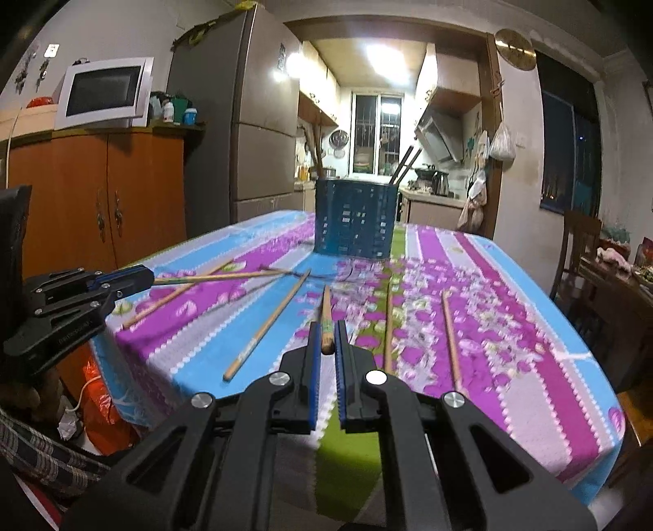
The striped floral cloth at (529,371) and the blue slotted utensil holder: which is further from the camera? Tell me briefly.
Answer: That's the blue slotted utensil holder.
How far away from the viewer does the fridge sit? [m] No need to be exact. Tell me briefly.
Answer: The fridge sits about 0.97 m away.
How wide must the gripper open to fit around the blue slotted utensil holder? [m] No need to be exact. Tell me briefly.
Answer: That'd be about 0.14 m.
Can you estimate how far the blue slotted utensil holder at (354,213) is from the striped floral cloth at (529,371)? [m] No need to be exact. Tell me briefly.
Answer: ~0.36 m
